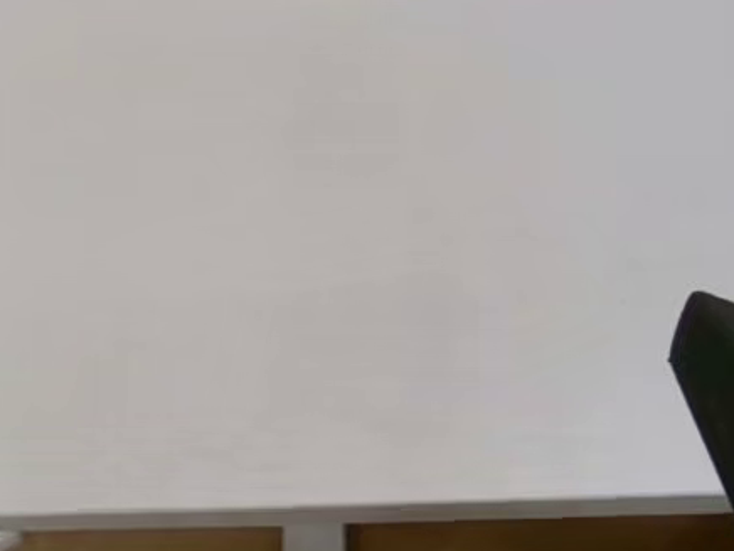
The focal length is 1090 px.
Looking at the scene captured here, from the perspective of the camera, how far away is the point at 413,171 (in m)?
0.455

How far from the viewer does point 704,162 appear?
444mm

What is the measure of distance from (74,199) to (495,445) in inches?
8.22

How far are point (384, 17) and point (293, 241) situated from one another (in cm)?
12.4

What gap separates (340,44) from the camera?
0.496m

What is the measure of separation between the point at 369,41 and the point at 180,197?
4.39 inches

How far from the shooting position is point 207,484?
38.3 centimetres

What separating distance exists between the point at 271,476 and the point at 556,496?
0.320 ft

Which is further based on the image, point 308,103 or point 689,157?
point 308,103

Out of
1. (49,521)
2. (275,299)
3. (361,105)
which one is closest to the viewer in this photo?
(49,521)

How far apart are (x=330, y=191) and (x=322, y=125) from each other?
0.035 metres

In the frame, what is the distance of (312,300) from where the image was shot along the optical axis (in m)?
0.424

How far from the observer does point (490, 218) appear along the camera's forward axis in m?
0.438

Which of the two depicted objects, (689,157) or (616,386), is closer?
(616,386)

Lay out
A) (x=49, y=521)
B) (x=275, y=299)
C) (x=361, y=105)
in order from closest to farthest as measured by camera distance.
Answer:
(x=49, y=521)
(x=275, y=299)
(x=361, y=105)

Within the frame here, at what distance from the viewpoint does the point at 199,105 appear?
485 mm

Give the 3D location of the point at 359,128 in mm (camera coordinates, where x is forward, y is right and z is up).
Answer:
(468, -5, 61)

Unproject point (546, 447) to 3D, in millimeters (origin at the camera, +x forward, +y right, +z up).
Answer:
(384, 60, -60)

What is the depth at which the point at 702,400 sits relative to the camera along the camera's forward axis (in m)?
0.128

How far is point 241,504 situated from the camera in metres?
0.379

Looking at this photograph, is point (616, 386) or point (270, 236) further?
point (270, 236)

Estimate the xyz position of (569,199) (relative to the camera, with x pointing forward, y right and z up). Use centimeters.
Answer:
(44.0, 7.6, 2.8)

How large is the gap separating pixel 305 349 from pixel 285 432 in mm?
35
